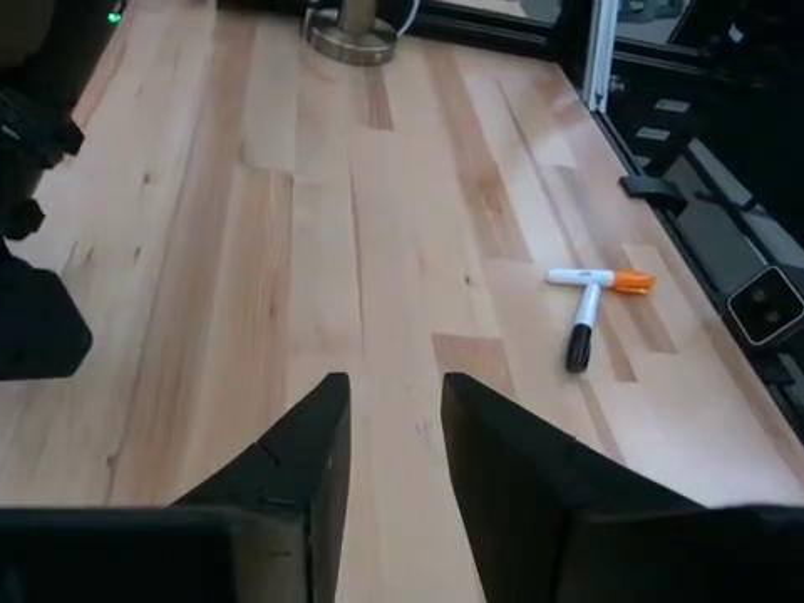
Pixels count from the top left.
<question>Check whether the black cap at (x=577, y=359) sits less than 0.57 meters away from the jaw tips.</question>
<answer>Yes</answer>
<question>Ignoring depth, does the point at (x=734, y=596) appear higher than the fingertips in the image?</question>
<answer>No.</answer>
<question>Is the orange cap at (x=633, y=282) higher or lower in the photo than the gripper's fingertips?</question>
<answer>The orange cap at (x=633, y=282) is higher in the photo.</answer>
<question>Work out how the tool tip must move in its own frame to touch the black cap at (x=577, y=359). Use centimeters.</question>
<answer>You'd move 12.7 centimeters right, 8.8 centimeters down and 20.4 centimeters forward.</answer>
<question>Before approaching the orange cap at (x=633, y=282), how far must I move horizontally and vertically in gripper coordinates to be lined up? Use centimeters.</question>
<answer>Shift 19.2 centimeters right and 6.1 centimeters down.</answer>
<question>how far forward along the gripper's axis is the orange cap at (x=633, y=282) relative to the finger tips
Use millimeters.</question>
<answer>Roughly 277 millimeters ahead of the tips.</answer>
